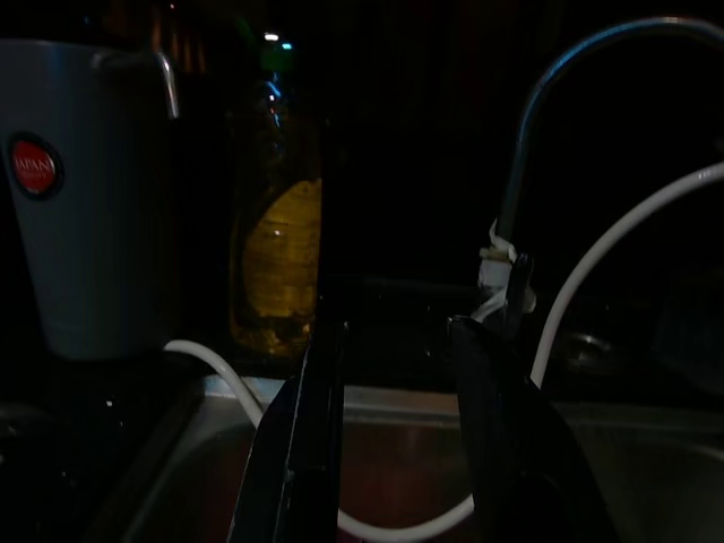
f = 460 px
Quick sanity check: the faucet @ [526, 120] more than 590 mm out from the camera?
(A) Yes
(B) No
(B)
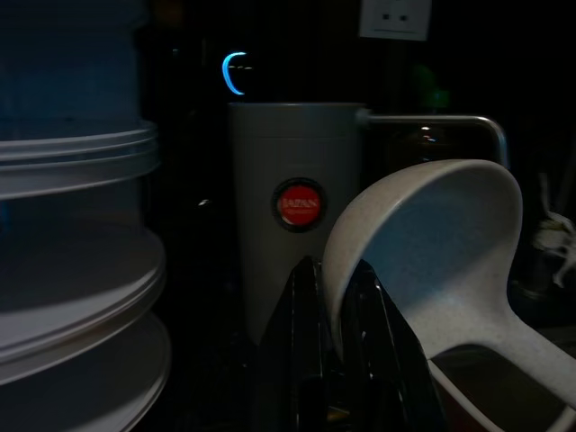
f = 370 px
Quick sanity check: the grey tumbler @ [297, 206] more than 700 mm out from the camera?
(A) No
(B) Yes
(A)
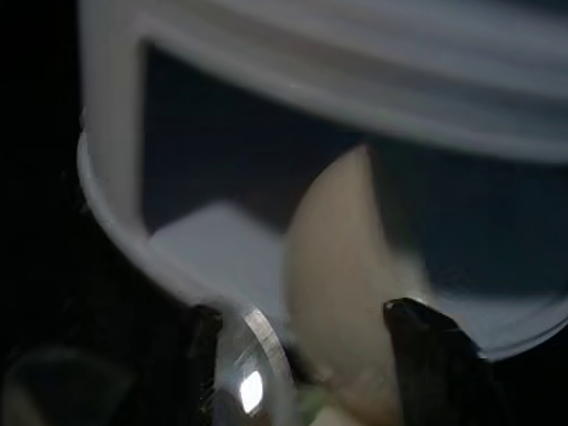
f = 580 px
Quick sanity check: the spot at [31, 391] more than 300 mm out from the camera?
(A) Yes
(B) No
(B)
